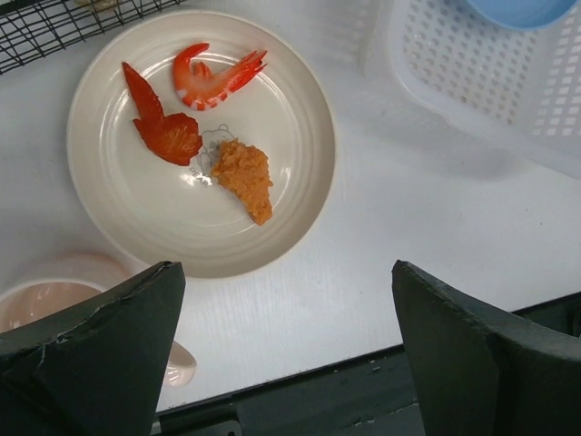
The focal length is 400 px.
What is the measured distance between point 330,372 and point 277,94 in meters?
0.259

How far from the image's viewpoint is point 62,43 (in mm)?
276

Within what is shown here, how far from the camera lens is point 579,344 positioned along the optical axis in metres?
0.072

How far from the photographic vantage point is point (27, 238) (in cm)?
28.3

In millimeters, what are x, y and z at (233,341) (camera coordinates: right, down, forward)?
(-49, 107, 340)

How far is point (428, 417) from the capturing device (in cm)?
11.0

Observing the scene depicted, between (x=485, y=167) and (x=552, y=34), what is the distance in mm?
154

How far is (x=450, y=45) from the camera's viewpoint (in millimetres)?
375

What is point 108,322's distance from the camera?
0.089 metres

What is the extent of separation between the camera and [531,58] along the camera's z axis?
0.407 meters

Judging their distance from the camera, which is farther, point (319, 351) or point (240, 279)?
point (319, 351)

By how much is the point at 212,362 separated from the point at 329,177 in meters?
0.187

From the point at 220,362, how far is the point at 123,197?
0.527ft

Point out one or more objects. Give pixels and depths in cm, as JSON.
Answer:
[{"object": "cream plate", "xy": [127, 200], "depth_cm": 30.2}]

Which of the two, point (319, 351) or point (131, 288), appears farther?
point (319, 351)

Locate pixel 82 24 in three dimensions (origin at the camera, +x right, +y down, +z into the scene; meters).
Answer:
(-0.149, -0.137, 0.279)

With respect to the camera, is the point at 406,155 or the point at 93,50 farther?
the point at 406,155

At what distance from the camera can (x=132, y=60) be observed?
292 millimetres
